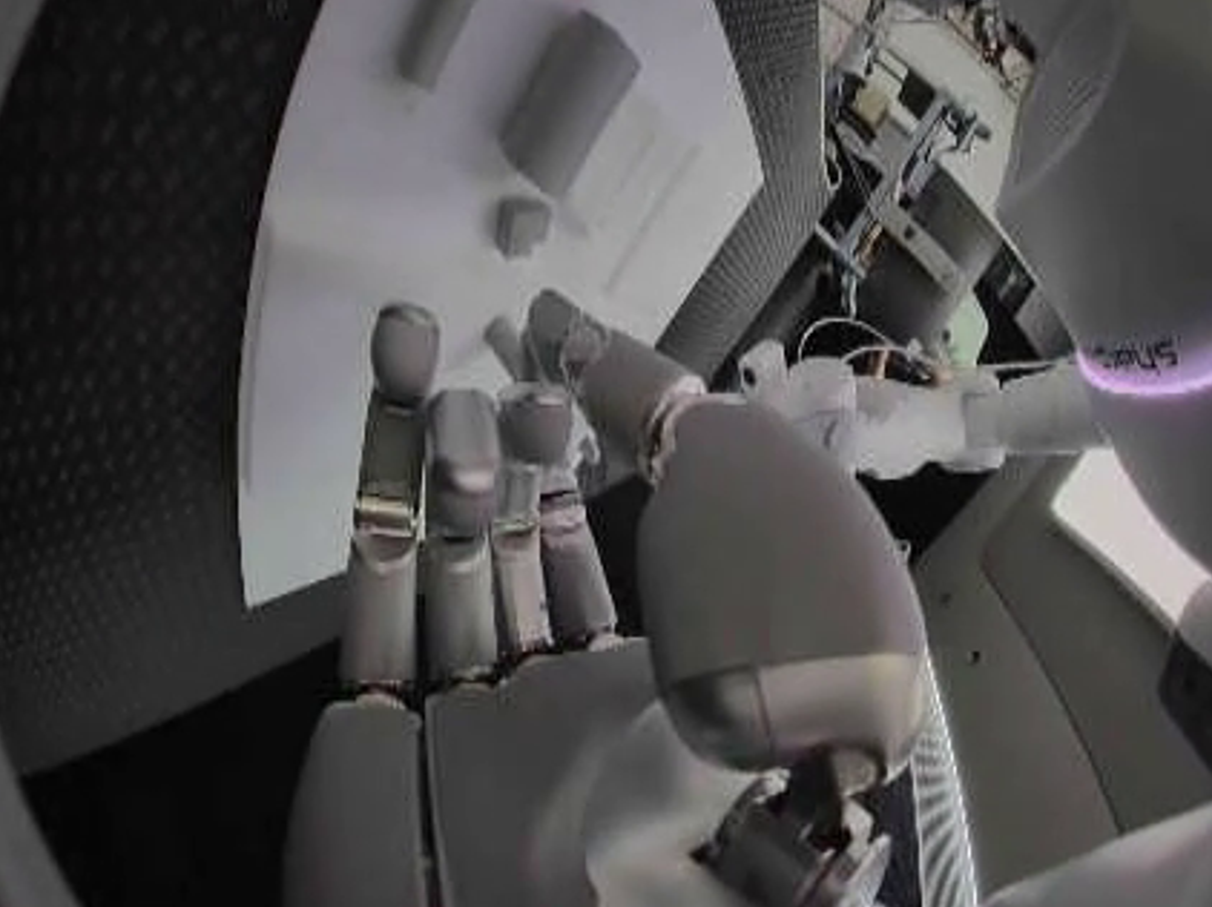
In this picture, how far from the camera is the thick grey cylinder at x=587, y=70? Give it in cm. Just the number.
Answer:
12
